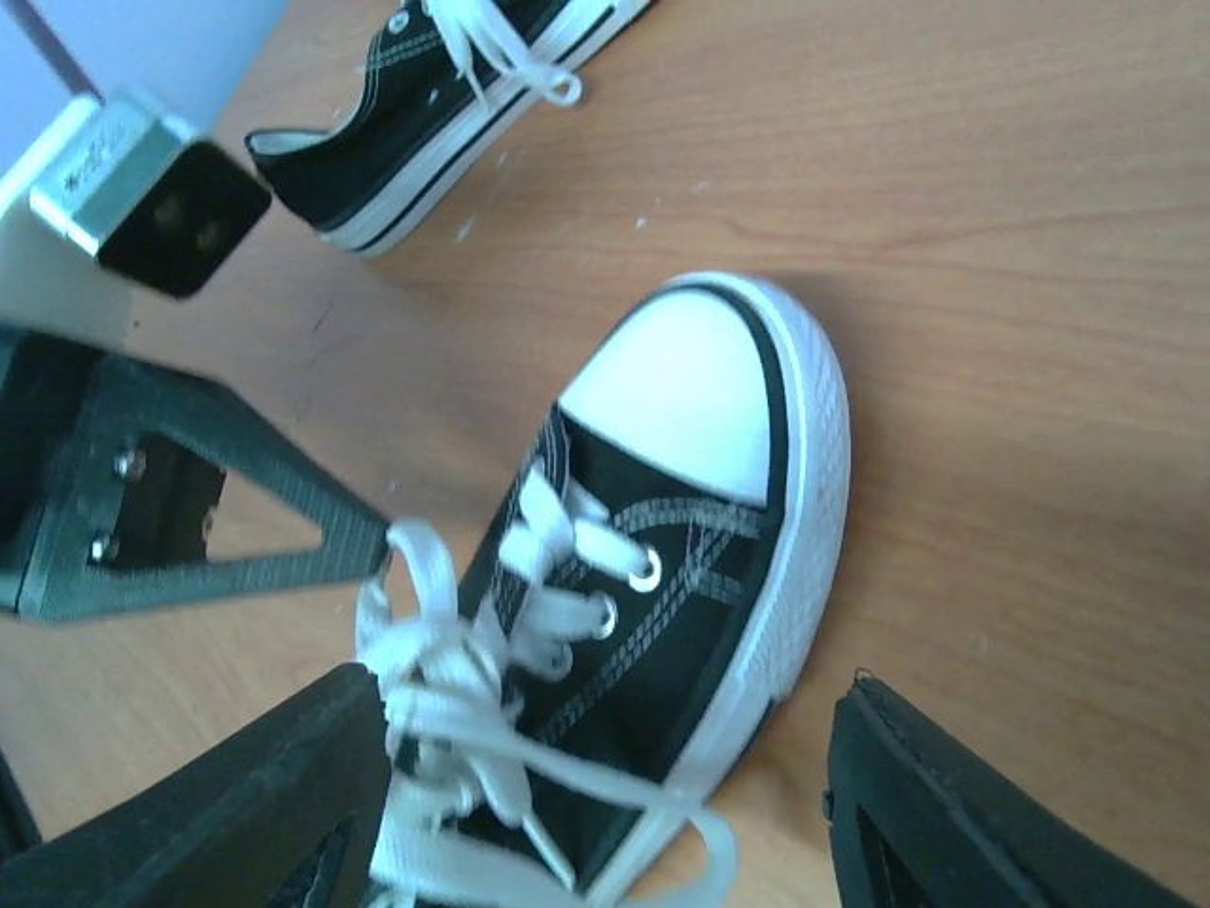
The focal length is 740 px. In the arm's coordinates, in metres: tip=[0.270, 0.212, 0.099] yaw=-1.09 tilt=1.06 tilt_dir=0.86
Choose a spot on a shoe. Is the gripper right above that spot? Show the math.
Shoe: at (645, 587)
Going straight down, the gripper lands at: (840, 773)
Gap right in the image ≈ -0.029 m
Gap up in the image ≈ 0.039 m
Image right, in the arm's axes = (cos(yaw), sin(yaw)) = (cos(-1.09), sin(-1.09)) = (0.462, -0.887)
Image up, in the arm's axes = (-sin(yaw), cos(yaw)) = (0.887, 0.462)
Move = gap right × image right + gap up × image up = -0.029 × (0.462, -0.887) + 0.039 × (0.887, 0.462) = (0.021, 0.044) m
Goal = tip + move = (0.270, 0.212) + (0.021, 0.044) = (0.291, 0.256) m
Length of the move = √(0.021² + 0.044²) = 0.049 m
Lined up (within 0.02 m)? 0.049 ≥ 0.02, so no
